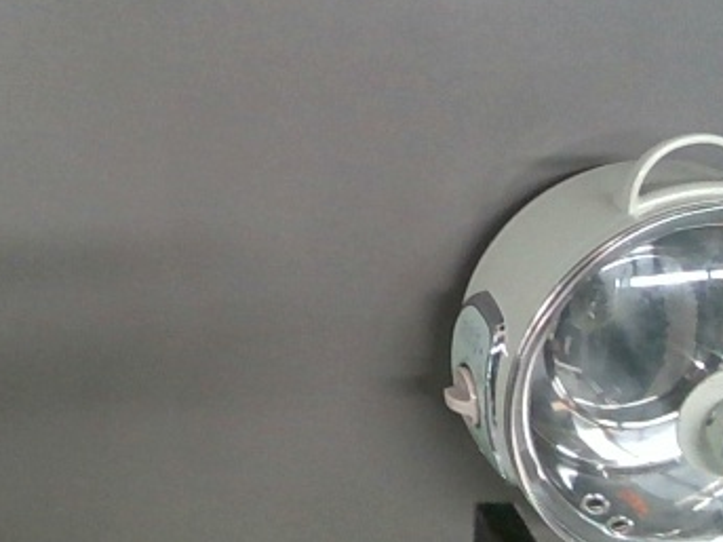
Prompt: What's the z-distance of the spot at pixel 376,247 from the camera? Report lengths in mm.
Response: 590mm

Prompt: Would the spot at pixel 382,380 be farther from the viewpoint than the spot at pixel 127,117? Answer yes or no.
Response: Yes

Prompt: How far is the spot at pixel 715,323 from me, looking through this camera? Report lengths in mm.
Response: 532mm

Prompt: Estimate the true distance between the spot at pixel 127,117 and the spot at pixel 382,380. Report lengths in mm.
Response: 268mm

